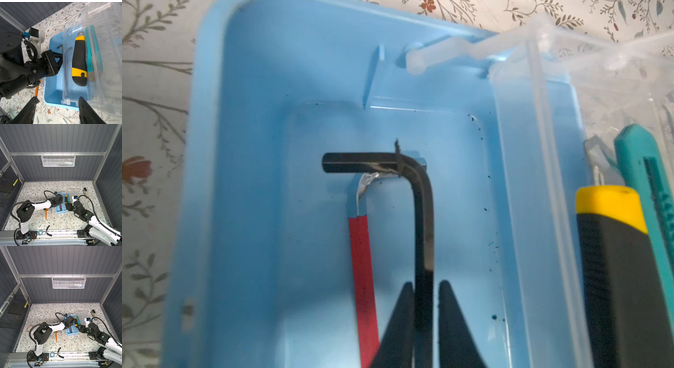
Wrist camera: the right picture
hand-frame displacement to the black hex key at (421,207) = Left by 0.000 metres, up by 0.032 metres and forward by 0.013 metres.
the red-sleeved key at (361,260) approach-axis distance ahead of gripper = 0.031 metres.
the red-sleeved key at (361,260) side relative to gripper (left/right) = Left.
